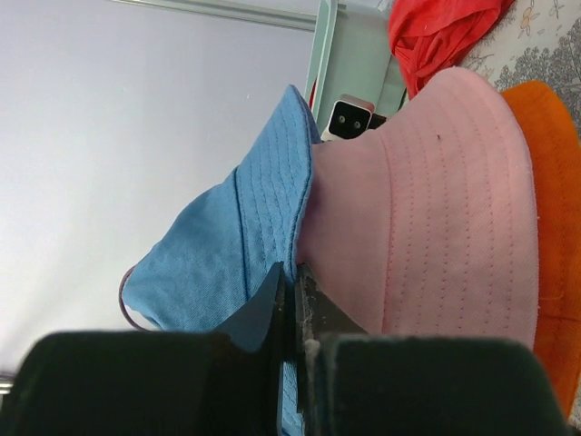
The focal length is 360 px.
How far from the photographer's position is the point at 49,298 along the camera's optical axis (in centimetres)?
97.1

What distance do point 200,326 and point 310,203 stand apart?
7.1 centimetres

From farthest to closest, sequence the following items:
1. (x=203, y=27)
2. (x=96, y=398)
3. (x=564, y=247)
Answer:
(x=203, y=27), (x=564, y=247), (x=96, y=398)

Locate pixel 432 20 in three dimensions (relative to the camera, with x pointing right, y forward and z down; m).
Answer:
(0.161, 0.407, -0.233)

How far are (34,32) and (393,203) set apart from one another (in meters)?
1.061

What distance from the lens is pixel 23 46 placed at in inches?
33.55

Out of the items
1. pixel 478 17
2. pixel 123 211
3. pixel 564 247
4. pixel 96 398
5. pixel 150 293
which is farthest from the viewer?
pixel 123 211

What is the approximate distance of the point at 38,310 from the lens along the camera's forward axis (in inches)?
38.44

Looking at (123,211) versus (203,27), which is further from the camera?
(123,211)

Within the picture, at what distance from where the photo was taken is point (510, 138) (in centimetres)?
14.6

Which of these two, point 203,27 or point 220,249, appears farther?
point 203,27

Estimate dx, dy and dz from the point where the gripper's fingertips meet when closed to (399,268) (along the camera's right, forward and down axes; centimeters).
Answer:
(4.6, 0.1, 0.1)

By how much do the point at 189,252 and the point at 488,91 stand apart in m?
0.159

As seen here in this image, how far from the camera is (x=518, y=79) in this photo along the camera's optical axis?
1.014ft

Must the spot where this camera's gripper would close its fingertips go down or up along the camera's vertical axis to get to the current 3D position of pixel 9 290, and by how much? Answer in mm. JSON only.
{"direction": "down", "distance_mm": 168}

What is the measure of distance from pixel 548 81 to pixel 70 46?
3.278 ft

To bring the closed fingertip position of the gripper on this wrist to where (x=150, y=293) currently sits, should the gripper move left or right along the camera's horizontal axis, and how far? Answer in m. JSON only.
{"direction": "left", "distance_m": 0.066}

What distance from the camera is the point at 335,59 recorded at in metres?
0.512

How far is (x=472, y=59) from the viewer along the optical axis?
38.5 cm

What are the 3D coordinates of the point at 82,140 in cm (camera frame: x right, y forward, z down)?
(-54.2, 90.2, -21.0)

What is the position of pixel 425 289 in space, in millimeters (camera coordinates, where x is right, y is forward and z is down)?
(54, 147, 28)

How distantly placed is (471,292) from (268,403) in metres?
0.109

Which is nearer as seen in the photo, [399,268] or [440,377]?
[440,377]

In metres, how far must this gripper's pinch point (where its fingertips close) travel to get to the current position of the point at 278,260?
0.010

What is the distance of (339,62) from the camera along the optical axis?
1.691 feet

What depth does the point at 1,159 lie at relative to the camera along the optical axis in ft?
2.953

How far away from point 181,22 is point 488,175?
36.54 inches
